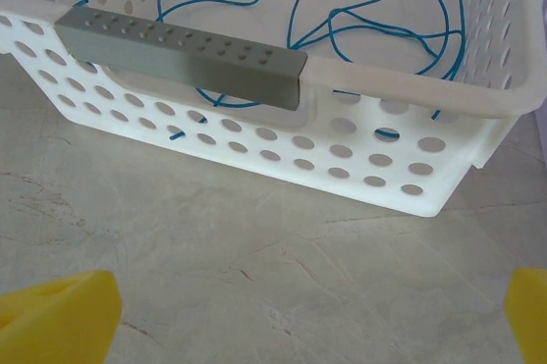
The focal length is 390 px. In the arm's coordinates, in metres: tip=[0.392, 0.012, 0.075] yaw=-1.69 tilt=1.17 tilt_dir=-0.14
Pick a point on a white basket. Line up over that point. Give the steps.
White basket: pixel (324, 154)
Where the gripper would land: (305, 350)
Offset right in the picture: about 0.006 m
Offset up in the picture: about 0.057 m
Picture right, in the arm's axes = (cos(yaw), sin(yaw)) = (cos(-1.69), sin(-1.69)) = (-0.119, -0.993)
Picture up, in the arm's axes = (-sin(yaw), cos(yaw)) = (0.993, -0.119)
Move = offset right * picture right + offset up * picture up = 0.006 * (-0.119, -0.993) + 0.057 * (0.993, -0.119) = (0.056, -0.013) m
New position = tip + move = (0.392, 0.012) + (0.056, -0.013) = (0.448, -0.001) m
Distance to move = sqrt(0.056^2 + (-0.013)^2) = 0.057 m
Lined up to begin with (within 0.02 m)? 0.057 >= 0.02, so no
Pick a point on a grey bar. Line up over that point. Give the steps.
Grey bar: pixel (177, 61)
Where the gripper would land: (305, 350)
Offset right in the picture: about -0.040 m
Offset up in the picture: about 0.060 m
Picture right, in the arm's axes = (cos(yaw), sin(yaw)) = (cos(-1.69), sin(-1.69)) = (-0.119, -0.993)
Picture up, in the arm's axes = (-sin(yaw), cos(yaw)) = (0.993, -0.119)
Move = offset right * picture right + offset up * picture up = -0.040 * (-0.119, -0.993) + 0.060 * (0.993, -0.119) = (0.064, 0.033) m
New position = tip + move = (0.392, 0.012) + (0.064, 0.033) = (0.456, 0.045) m
Distance to move = sqrt(0.064^2 + 0.033^2) = 0.072 m
Lined up to begin with (within 0.02 m)? 0.072 >= 0.02, so no
